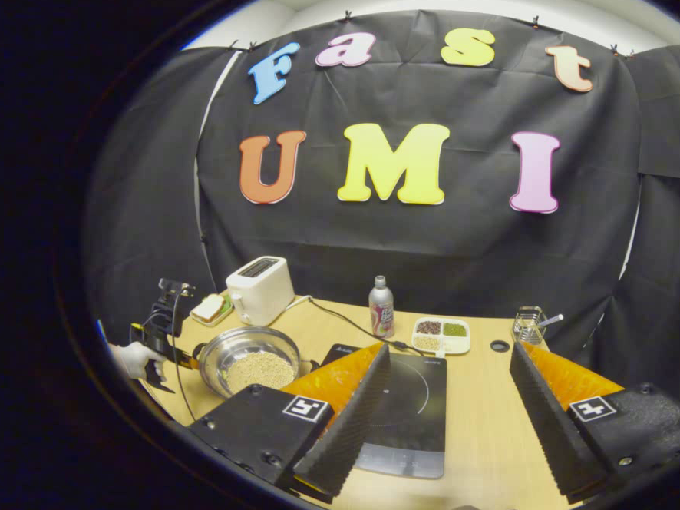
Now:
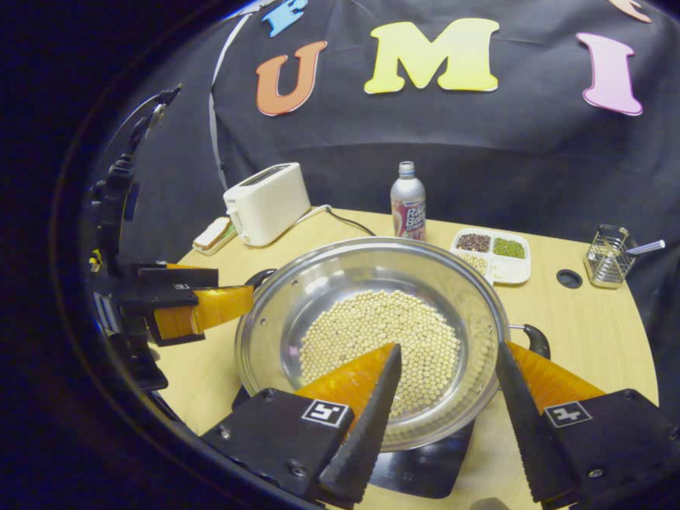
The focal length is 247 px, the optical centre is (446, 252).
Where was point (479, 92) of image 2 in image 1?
[429, 205]
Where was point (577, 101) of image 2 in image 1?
[505, 208]
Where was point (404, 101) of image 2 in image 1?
[370, 209]
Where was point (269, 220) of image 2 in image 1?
[266, 308]
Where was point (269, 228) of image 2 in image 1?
[267, 314]
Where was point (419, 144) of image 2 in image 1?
[382, 251]
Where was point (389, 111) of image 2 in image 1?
[358, 218]
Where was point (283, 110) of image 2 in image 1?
[266, 200]
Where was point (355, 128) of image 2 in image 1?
[331, 232]
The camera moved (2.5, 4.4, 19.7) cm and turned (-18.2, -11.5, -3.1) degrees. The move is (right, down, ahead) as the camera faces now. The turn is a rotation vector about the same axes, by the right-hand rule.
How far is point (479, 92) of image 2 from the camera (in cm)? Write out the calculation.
In image 1: (429, 205)
Lens distortion: too large to triangulate
Depth by eye ≈ 45.9 cm
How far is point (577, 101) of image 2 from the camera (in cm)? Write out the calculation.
In image 1: (505, 208)
Lens distortion: too large to triangulate
Depth by eye ≈ 40.8 cm
